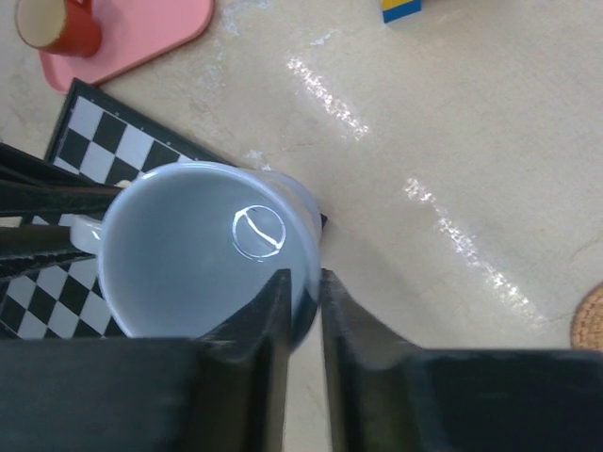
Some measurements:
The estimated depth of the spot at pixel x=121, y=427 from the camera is 2.9 cm.
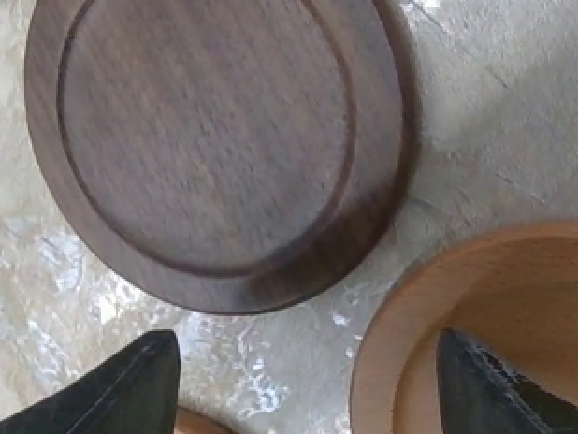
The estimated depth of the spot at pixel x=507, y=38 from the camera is 13.7 cm.
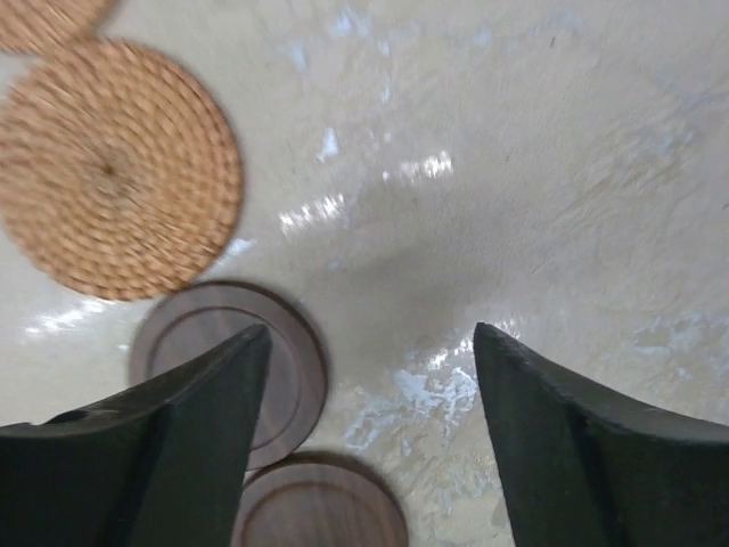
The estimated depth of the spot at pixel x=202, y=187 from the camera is 18.9 cm.
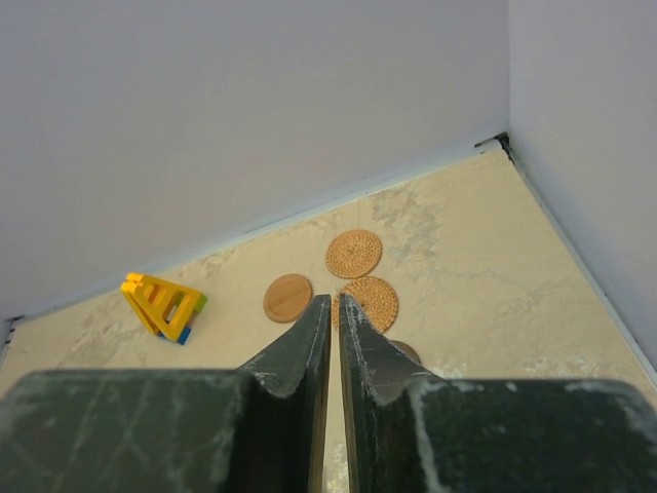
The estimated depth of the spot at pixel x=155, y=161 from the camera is 67.6 cm.
